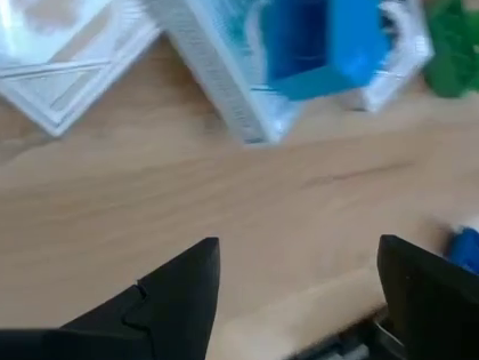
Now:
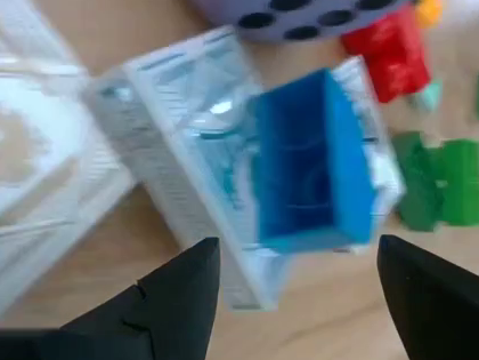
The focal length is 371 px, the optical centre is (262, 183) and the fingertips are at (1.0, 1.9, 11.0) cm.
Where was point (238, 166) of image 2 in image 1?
[247, 15]
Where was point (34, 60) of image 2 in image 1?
out of view
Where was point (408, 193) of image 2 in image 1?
[436, 56]
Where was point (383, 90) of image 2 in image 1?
out of view
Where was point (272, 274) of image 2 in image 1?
[281, 114]
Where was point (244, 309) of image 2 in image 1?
[256, 143]
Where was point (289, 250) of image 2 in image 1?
[295, 94]
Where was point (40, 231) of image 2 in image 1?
[89, 68]
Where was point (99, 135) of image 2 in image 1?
out of view
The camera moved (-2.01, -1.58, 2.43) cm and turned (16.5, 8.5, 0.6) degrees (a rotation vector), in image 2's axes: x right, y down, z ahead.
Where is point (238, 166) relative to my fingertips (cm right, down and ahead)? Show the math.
In image 1: (247, 15)
Lens distortion: small
Corrected for the turn = (247, 15) rotated by (-16.5, -8.5, -0.6) degrees = (193, 131)
Disparity in x = 193 - 238 = -45 px
Pixels from centre = 193 - 262 = -69 px
Depth = (focal length × move right - pixels from centre × move ahead) / disparity = (371 × (-2.01) - (-69) × 2.43) / (-45) = (-745.71 - (-167.67)) / (-45) = -578.04 / (-45) = 12.8 cm
Right of the camera = (x - centre x) × depth / focal length = (238 - 262) × 12.8 / 371 = -0.8 cm
Down from the camera = (y - centre y) × depth / focal length = (166 - 183) × 12.8 / 371 = -0.6 cm
Offset = (right, down, depth) - fingertips = (-0.8, -0.6, 12.8) - (1.0, 1.9, 11.0) = (-1.8, -2.5, 1.8) cm
If I closed now, would that point be between the fingertips? no
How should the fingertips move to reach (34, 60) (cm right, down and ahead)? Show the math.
In image 1: out of view, so can't triangulate
Depth by eye ≈ 10.8 cm
Right of the camera = (x - centre x) × depth / focal length = (34 - 262) × 10.8 / 371 = -6.6 cm
Down from the camera = (y - centre y) × depth / focal length = (60 - 183) × 10.8 / 371 = -3.6 cm
Offset = (right, down, depth) - fingertips = (-6.6, -3.6, 10.8) - (1.0, 1.9, 11.0) = (-7.6, -5.5, -0.2) cm
If I closed now, would that point be between the fingertips? no
